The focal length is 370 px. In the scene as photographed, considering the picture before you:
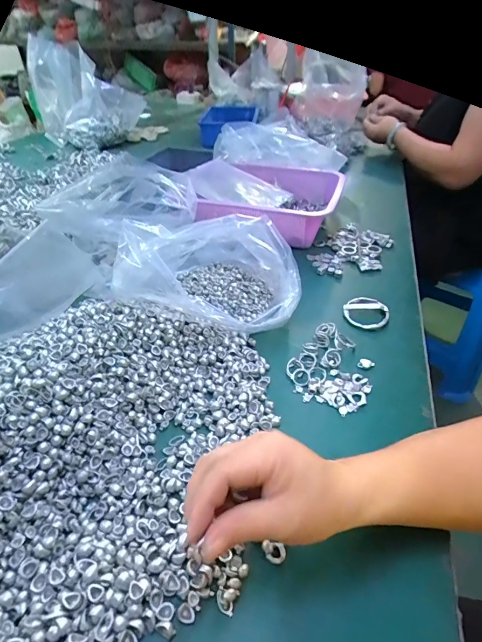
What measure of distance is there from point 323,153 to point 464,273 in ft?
1.789

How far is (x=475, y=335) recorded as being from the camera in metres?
1.151

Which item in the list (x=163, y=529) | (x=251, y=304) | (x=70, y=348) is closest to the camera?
(x=163, y=529)

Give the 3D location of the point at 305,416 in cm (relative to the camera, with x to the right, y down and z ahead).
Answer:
(6.8, 10.1, 39.2)

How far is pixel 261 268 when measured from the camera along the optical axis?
56.4 centimetres

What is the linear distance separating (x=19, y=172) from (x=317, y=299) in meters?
0.851

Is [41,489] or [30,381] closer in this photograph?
[41,489]

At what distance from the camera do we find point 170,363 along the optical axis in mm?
416

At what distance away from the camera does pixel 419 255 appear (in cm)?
95.0

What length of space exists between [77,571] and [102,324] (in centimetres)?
23.1

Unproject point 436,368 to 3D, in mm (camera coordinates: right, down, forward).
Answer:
(637, 155, 1204)

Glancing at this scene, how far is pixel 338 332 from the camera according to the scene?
47.3 cm

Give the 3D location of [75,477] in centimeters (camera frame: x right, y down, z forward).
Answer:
(-14.7, 13.9, 32.9)

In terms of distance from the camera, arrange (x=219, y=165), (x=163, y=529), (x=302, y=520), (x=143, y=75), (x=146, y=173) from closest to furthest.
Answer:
1. (x=302, y=520)
2. (x=163, y=529)
3. (x=146, y=173)
4. (x=219, y=165)
5. (x=143, y=75)

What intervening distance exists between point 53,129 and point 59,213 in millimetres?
890

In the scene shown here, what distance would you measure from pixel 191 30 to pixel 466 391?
2.489 metres

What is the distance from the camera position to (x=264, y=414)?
387 mm

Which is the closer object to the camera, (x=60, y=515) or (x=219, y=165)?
(x=60, y=515)

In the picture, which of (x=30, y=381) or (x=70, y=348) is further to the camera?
(x=70, y=348)

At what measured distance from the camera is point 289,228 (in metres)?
0.603

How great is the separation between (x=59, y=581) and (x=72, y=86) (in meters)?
1.368

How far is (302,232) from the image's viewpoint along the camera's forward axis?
61.1 cm

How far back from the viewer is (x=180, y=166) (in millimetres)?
896
